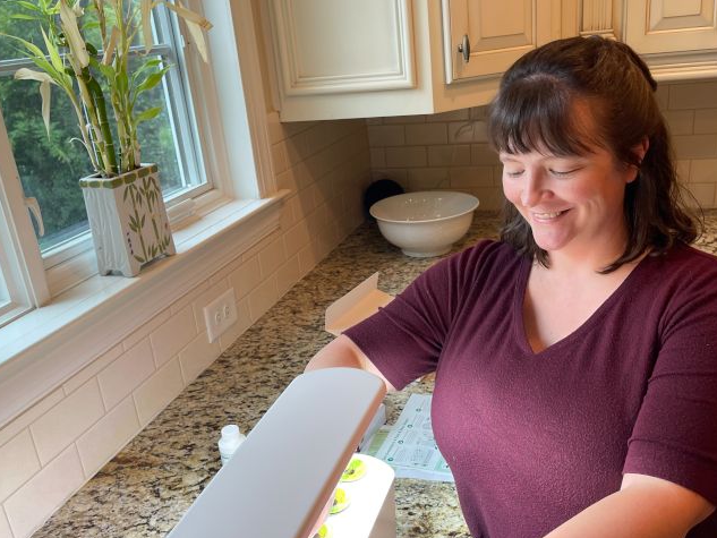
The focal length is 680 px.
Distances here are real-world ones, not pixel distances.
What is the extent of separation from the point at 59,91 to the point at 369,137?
1.41m

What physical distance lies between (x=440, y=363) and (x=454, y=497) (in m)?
0.22

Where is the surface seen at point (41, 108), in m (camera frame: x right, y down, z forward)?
(-0.57, -0.29, 1.22)

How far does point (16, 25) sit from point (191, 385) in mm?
761

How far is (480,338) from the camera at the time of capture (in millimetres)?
990

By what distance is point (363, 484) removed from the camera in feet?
3.04

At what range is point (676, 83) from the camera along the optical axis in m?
2.25

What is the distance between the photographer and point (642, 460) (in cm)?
72

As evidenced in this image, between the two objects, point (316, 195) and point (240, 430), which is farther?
point (316, 195)

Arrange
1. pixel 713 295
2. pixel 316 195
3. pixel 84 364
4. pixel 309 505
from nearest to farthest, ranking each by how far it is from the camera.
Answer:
pixel 309 505 < pixel 713 295 < pixel 84 364 < pixel 316 195

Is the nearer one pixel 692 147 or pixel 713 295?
pixel 713 295

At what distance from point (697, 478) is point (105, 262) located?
103cm

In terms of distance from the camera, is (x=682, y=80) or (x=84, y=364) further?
(x=682, y=80)

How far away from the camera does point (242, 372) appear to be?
1.50 meters

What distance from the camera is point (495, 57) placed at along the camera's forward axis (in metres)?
1.89

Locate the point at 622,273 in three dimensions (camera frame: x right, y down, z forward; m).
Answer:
(0.35, 0.01, 0.89)

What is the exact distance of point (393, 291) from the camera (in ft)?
6.25

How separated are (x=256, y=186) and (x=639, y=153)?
110cm

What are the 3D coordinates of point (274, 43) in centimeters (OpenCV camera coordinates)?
(-23, -61, 184)

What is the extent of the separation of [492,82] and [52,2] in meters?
1.18

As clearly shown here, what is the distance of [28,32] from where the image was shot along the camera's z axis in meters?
1.23

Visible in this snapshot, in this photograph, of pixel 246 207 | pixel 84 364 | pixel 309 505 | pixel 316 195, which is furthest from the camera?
pixel 316 195

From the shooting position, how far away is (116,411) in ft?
4.03
